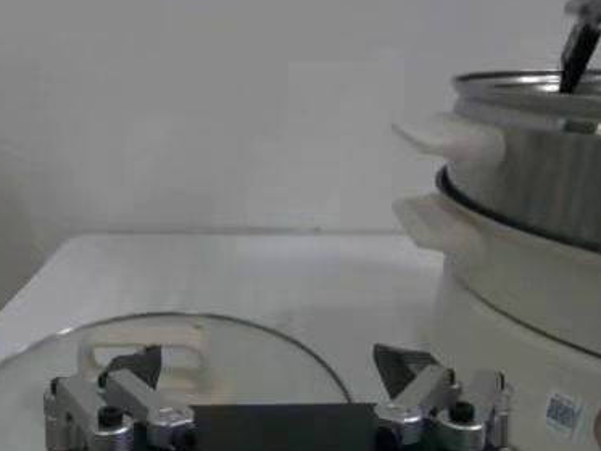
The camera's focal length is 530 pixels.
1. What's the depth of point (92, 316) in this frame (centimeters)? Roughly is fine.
48
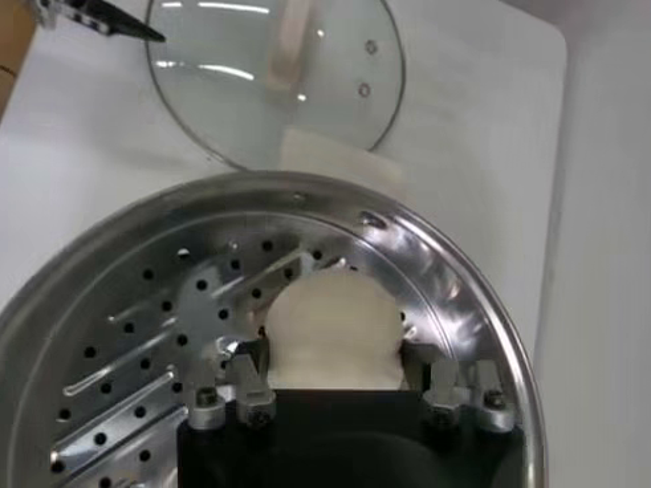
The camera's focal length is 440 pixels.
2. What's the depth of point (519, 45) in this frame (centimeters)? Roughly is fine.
56
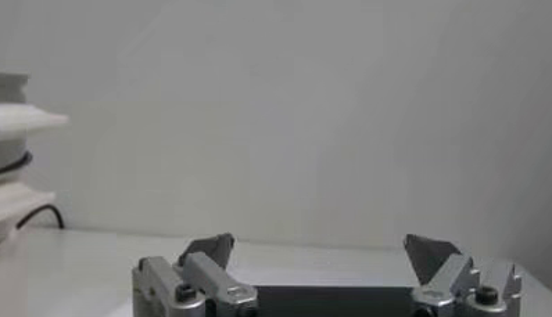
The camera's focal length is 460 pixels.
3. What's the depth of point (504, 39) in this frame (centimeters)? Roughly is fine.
57
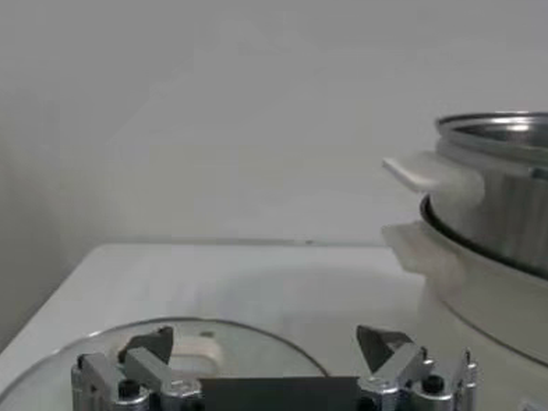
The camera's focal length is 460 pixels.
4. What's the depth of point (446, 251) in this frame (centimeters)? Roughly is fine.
33
